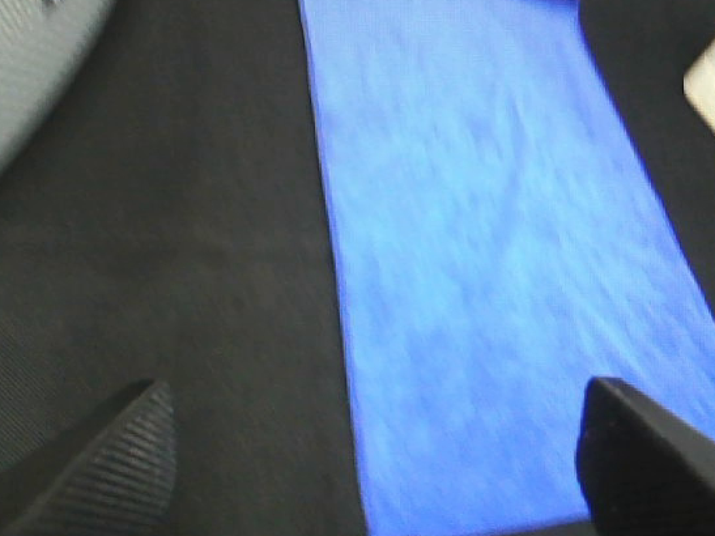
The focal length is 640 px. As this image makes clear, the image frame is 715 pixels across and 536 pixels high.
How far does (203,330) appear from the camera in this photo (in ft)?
1.24

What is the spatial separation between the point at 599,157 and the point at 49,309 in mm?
484

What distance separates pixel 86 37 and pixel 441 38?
0.32 metres

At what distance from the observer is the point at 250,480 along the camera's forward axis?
34.4cm

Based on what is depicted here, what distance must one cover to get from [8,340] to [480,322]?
0.944ft

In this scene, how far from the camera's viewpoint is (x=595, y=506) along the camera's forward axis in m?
0.11

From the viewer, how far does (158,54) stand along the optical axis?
0.48 metres

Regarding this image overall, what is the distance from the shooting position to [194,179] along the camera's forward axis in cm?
43.3

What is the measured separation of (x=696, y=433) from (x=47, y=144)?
409 millimetres

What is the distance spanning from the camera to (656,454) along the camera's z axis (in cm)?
9.3

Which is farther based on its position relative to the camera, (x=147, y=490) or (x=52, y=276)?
(x=52, y=276)

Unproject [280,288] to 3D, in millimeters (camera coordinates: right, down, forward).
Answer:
(-49, 13, 412)

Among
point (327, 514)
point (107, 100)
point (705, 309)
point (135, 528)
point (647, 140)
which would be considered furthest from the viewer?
point (647, 140)

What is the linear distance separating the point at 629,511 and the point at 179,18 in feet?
1.66

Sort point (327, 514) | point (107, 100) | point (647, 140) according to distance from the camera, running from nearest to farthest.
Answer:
point (327, 514)
point (107, 100)
point (647, 140)

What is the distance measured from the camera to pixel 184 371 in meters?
0.36

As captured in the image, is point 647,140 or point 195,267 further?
point 647,140

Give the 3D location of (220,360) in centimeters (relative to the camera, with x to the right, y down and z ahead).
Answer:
(-7.8, 5.3, 37.3)

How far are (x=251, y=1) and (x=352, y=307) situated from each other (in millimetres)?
299

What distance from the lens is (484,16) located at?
0.67m

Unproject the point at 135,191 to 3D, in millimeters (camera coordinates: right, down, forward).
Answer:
(-140, -48, 413)

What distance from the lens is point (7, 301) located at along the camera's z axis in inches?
13.77

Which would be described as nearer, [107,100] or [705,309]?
[107,100]
